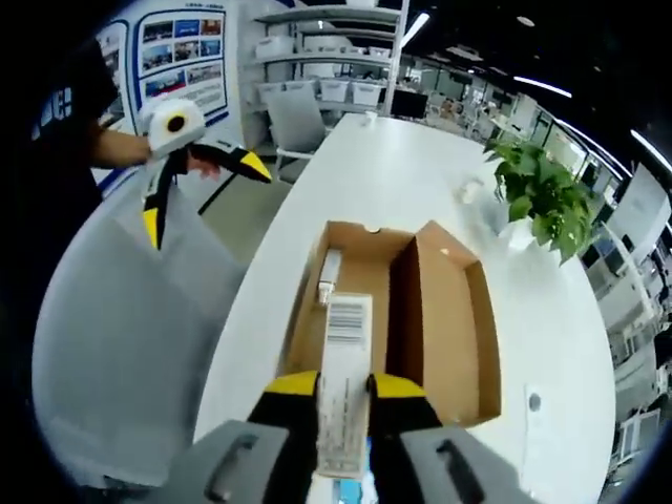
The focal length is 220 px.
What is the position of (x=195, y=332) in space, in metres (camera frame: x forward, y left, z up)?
(0.291, 0.246, -0.102)

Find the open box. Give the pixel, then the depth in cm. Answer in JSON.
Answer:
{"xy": [425, 326], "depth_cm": 26.2}

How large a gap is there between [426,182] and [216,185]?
1910mm

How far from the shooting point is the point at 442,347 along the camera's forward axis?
26.4cm

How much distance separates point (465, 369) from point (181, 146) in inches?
20.16

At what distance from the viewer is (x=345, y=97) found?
1722 mm

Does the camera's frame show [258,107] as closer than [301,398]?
No

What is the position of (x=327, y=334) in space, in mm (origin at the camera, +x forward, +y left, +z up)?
(122, 11, -37)

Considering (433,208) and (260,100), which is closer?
(433,208)

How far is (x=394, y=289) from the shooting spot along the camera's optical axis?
0.393 m

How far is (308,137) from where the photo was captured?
47.06 inches

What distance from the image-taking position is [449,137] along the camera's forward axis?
1.196 meters

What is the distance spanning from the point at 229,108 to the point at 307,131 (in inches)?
44.67

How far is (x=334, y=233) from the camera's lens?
0.381 metres

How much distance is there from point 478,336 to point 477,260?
0.154 m

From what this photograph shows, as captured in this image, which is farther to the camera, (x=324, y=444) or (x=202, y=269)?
(x=202, y=269)

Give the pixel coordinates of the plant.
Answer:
[542, 188]

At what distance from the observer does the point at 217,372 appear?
0.275 m

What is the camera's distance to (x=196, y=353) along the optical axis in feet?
0.937
